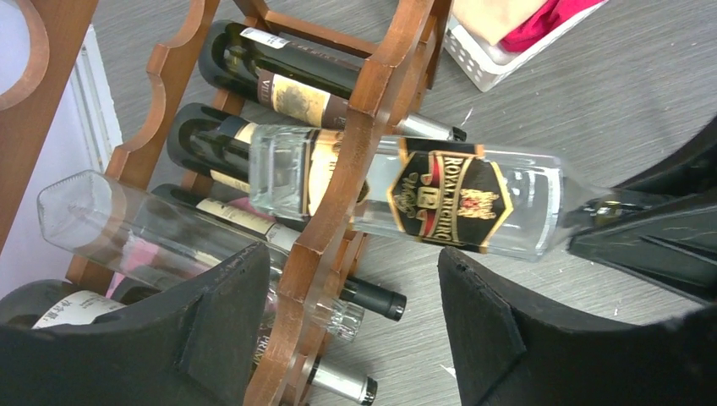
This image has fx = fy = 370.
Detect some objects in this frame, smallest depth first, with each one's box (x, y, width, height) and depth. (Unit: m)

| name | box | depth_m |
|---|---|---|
| wooden wine rack | [0, 0, 452, 406] | 0.183 |
| clear glass bottle | [247, 125, 424, 136] | 0.203 |
| dark wine bottle | [0, 280, 124, 49] | 0.274 |
| clear glass bottle | [37, 171, 327, 171] | 0.294 |
| white plastic basket | [444, 0, 164, 92] | 0.345 |
| dark wine bottle | [198, 20, 268, 120] | 0.366 |
| dark wine bottle | [166, 103, 90, 90] | 0.372 |
| dark wine bottle | [151, 184, 256, 137] | 0.384 |

